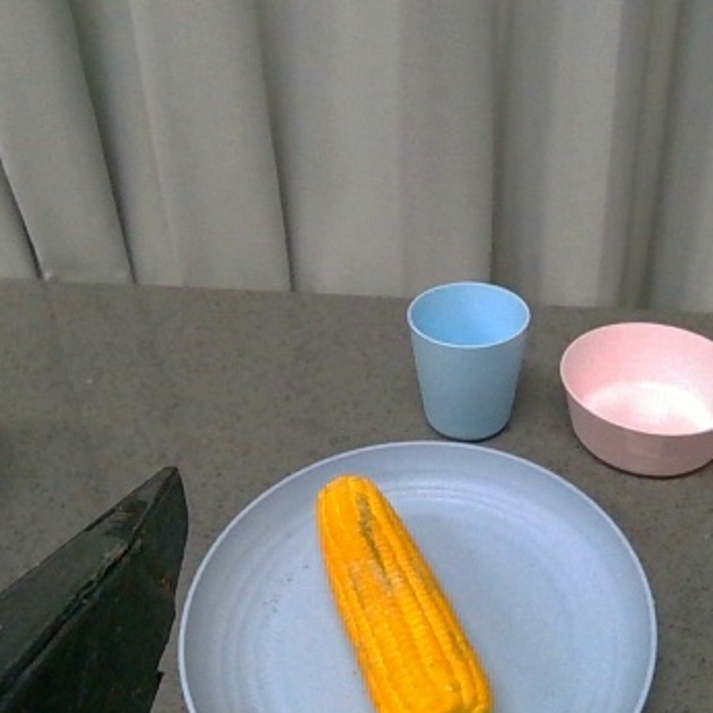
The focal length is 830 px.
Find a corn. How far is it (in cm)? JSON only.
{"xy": [424, 674], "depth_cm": 33.6}
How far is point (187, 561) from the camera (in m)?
0.46
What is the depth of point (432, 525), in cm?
47.0
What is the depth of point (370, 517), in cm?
41.5
